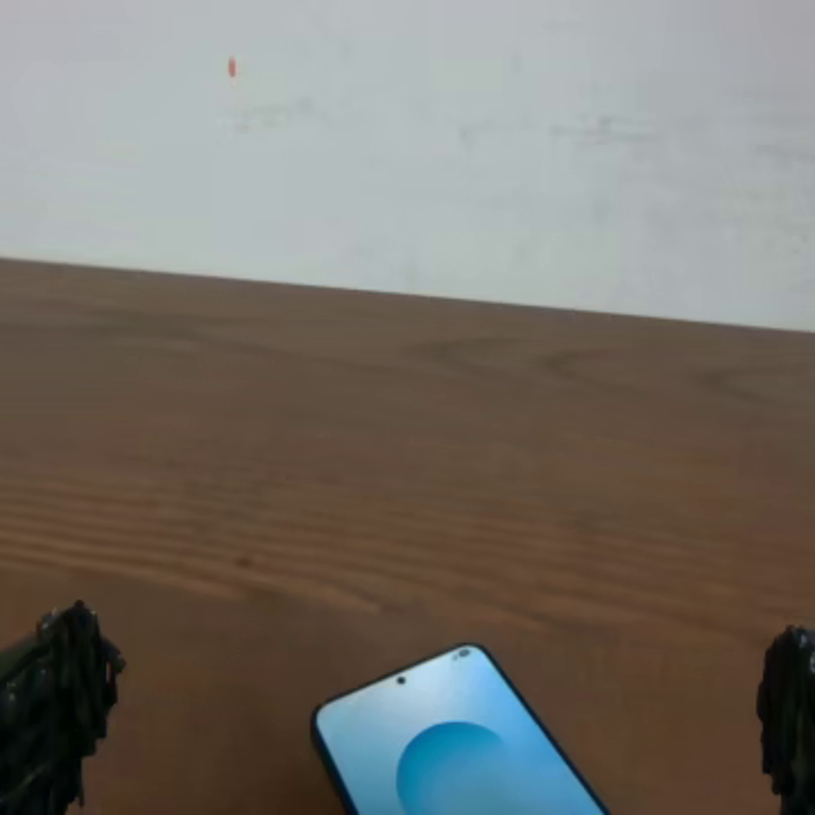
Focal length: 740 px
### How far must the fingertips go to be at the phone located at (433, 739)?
Close to 18.6 centimetres.

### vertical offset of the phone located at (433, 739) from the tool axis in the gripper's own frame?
Move 14.8 centimetres down.

